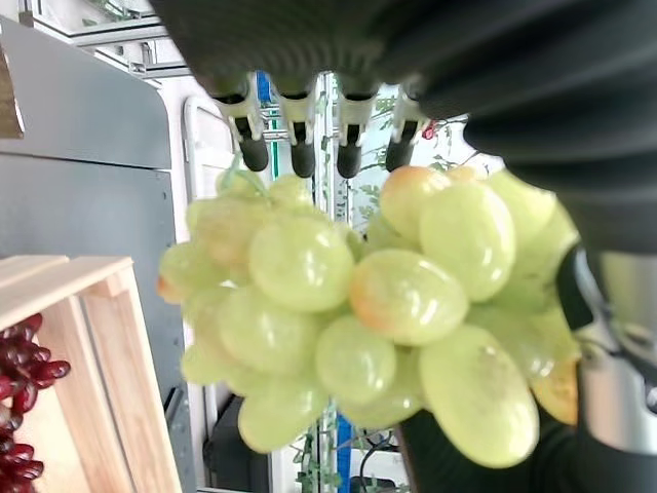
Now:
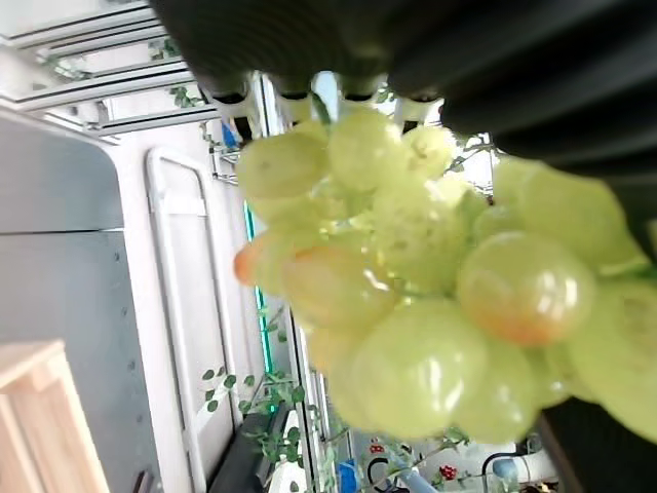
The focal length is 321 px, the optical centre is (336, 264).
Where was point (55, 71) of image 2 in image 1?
[105, 8]
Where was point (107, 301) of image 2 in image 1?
[153, 235]
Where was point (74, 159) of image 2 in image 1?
[130, 97]
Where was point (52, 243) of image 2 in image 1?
[110, 175]
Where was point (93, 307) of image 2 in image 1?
[142, 238]
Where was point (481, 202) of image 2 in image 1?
moved
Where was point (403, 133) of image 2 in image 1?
on the gripper
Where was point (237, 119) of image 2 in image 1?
on the gripper
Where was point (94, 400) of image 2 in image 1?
hidden
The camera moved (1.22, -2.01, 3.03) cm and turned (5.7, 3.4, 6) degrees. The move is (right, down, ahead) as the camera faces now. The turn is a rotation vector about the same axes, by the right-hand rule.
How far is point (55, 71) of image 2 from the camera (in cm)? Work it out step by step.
Match in image 1: (105, 8)
Lens distortion: small
Corrected for the turn = (105, 8) rotated by (-5.7, -3.4, -6) degrees = (68, 71)
Shift in x = 68 − 55 = 13 px
Pixels from centre = 68 − 336 = -268 px
Depth = (focal length × move right − pixels from centre × move ahead) ÷ shift = (321 × 1.22 − (-268) × 3.03) ÷ 13 = (391.62 − (-812.04)) ÷ 13 = 1203.66 ÷ 13 = 92.6 cm
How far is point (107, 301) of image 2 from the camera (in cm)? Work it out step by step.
Match in image 1: (153, 235)
Lens distortion: small
Corrected for the turn = (153, 235) rotated by (-5.7, -3.4, -6) degrees = (127, 287)
Shift in x = 127 − 107 = 20 px
Pixels from centre = 127 − 336 = -209 px
Depth = (focal length × move right − pixels from centre × move ahead) ÷ shift = (321 × 1.22 − (-209) × 3.03) ÷ 20 = (391.62 − (-633.27)) ÷ 20 = 1024.89 ÷ 20 = 51.2 cm
